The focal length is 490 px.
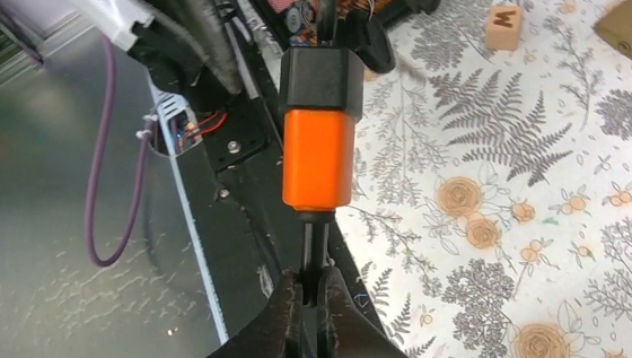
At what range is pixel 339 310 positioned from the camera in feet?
0.34

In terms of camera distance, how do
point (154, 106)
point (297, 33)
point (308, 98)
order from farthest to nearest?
point (154, 106) > point (297, 33) > point (308, 98)

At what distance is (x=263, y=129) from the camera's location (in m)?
0.55

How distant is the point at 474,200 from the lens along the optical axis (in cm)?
44.6

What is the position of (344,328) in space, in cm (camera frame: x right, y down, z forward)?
(0.5, 2.8, 9.1)

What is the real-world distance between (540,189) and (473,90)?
0.399 feet

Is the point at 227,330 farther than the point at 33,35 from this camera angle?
No

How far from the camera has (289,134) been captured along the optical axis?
0.13m

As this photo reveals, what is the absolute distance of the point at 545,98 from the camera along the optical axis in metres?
0.46

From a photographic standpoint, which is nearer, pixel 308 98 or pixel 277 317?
pixel 277 317

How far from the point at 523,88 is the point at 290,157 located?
41.2cm

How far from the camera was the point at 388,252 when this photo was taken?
45.3 cm

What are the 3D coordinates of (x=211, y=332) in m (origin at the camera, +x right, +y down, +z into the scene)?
(-0.104, 0.152, 0.474)

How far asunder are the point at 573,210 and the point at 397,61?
0.774ft

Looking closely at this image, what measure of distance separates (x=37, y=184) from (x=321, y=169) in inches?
25.18

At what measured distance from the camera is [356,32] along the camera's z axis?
0.15 m

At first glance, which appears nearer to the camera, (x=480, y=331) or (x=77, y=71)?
(x=480, y=331)

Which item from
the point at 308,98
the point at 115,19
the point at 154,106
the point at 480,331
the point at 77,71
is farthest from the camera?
the point at 77,71

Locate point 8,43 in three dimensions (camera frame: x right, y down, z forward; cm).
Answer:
(-50.4, -22.1, 80.7)

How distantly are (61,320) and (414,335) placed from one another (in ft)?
1.30

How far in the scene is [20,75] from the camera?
0.76 metres

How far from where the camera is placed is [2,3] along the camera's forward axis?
71.1cm

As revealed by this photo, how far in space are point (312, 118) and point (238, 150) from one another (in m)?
0.43
